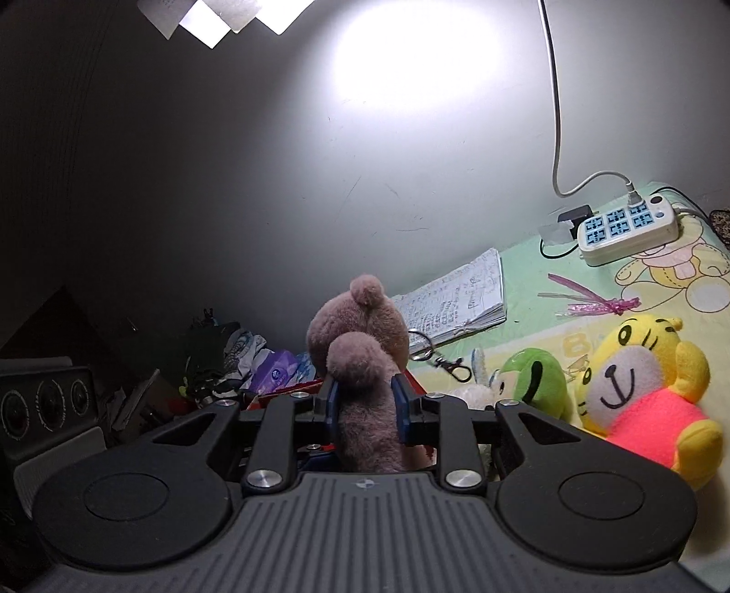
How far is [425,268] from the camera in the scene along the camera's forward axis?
73.2cm

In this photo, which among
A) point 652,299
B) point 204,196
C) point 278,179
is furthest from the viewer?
point 204,196

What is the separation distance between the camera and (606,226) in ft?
1.332

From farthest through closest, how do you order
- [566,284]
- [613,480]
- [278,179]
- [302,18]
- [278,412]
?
[278,179] → [302,18] → [566,284] → [278,412] → [613,480]

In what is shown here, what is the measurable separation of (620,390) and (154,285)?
1.498 m

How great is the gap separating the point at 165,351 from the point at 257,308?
92.7cm

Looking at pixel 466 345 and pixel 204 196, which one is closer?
pixel 466 345

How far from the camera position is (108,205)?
1.053 metres

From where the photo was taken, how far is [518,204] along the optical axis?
1.883 ft

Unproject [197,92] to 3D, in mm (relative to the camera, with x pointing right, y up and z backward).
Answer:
(-415, 501, -649)

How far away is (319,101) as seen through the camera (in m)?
0.587

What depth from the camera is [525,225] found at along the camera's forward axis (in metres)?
0.591

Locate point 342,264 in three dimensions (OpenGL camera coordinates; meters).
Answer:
(-0.060, 0.079, -0.813)

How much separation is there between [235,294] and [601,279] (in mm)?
991

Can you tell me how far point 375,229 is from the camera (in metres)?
0.722

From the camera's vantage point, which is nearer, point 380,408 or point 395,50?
point 380,408

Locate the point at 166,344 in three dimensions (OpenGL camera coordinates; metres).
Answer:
(-1.020, -0.236, -1.506)

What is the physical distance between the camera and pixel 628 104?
37.7 cm

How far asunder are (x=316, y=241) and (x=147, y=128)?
647mm

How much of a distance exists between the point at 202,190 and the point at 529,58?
0.843 meters

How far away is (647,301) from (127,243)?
1581 mm

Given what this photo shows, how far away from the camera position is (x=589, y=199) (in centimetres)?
50.6

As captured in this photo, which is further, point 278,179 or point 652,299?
point 278,179
